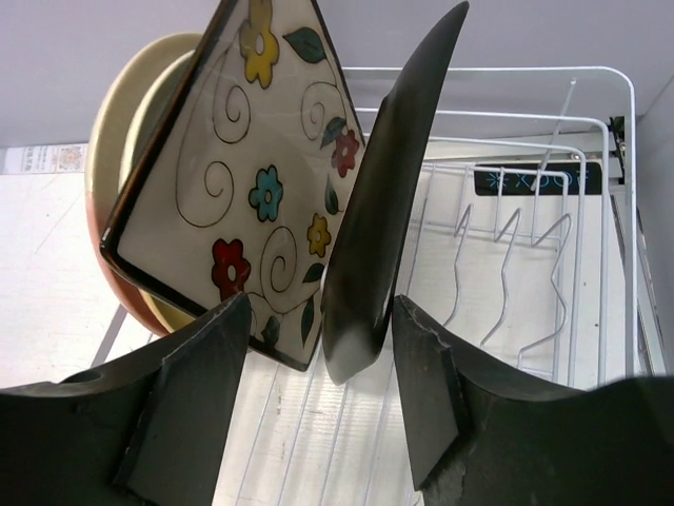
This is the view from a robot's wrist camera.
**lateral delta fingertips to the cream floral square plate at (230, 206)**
left by 5.4 centimetres

